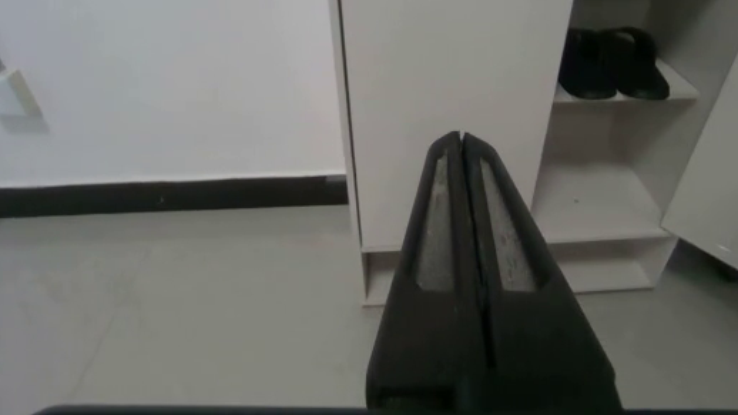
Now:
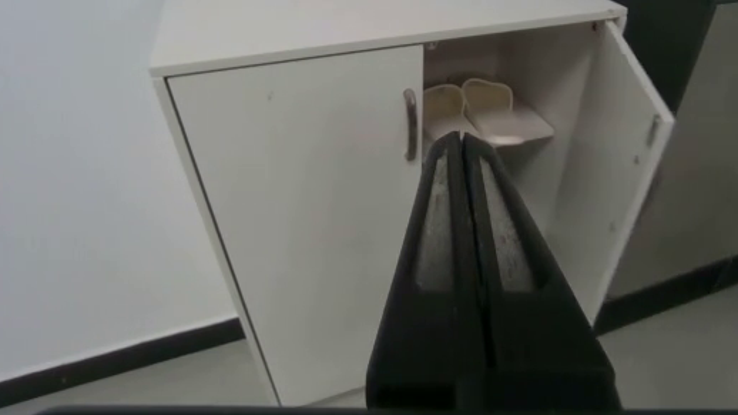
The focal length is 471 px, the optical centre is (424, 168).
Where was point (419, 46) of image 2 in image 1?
out of view
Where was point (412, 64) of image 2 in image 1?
out of view
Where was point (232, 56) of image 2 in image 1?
out of view
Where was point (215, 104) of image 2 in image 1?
out of view
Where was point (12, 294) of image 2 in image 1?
[127, 85]
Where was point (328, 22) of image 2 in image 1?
out of view
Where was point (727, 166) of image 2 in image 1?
out of view
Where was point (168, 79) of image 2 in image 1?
out of view
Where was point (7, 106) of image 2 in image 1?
out of view
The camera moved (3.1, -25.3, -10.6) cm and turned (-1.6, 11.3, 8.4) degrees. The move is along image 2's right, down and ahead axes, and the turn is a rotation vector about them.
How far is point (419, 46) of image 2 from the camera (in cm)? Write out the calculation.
In image 1: out of view, so can't triangulate
Depth by eye ≈ 41.5 cm
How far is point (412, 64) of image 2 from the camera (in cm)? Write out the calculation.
In image 1: out of view, so can't triangulate
Depth by eye ≈ 42.3 cm
